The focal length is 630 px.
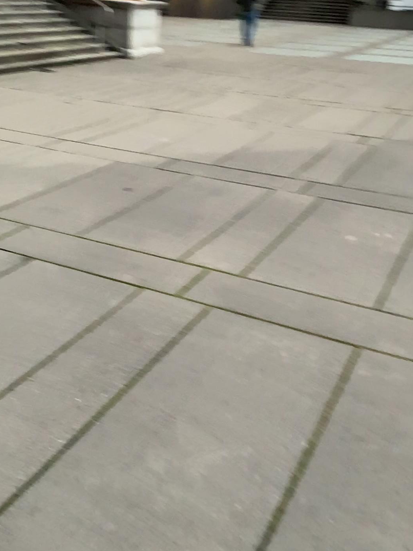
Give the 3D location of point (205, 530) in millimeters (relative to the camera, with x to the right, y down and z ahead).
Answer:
(-5, 746, 1897)

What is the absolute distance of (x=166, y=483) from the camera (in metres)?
2.06

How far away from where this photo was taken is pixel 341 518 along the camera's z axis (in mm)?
1973

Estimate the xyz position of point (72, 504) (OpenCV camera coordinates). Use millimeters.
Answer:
(-409, 693, 1949)

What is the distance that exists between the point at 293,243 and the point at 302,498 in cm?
213

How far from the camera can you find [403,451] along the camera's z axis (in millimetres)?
2273

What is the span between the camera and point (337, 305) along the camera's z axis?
3.24m

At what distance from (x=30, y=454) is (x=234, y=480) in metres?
0.68

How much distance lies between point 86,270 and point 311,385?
146 centimetres

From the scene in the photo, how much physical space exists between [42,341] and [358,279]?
1.77 metres

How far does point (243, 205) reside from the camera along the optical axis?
14.9ft

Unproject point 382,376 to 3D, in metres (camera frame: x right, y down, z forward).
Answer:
(0.73, 0.42, 2.68)

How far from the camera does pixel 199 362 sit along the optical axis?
2.70m

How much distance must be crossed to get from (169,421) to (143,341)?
1.85 ft

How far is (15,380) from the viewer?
250cm

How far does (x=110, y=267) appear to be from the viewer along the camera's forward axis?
3495 mm

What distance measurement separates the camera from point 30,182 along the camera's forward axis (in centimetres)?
478
